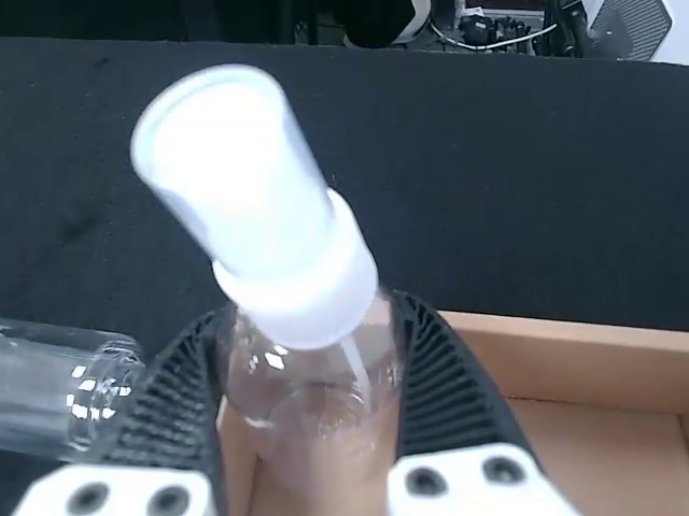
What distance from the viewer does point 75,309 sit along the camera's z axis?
0.672 ft

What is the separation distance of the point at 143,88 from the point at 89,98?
1.17 inches

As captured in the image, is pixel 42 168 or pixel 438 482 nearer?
pixel 438 482

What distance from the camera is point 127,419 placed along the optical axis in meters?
0.084

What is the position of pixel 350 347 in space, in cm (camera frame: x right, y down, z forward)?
(0.3, 2.0, 10.0)

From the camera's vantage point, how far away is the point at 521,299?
19.7 centimetres

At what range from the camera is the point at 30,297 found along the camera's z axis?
0.690ft

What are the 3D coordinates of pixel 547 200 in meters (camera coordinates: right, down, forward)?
(0.096, -0.024, 0.225)

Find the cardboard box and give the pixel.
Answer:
(560, 348)

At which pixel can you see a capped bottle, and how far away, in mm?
(282, 282), 80 mm

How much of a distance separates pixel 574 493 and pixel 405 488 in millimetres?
122

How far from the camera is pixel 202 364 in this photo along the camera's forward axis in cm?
9.9

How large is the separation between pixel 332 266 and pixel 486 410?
1.47 inches

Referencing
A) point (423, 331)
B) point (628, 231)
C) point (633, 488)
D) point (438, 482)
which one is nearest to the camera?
point (438, 482)

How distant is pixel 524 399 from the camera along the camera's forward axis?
0.600 ft

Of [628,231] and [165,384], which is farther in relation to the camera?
[628,231]

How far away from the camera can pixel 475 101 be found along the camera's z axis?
260 mm

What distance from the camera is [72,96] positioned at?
0.912 feet

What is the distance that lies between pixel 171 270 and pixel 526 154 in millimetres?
176
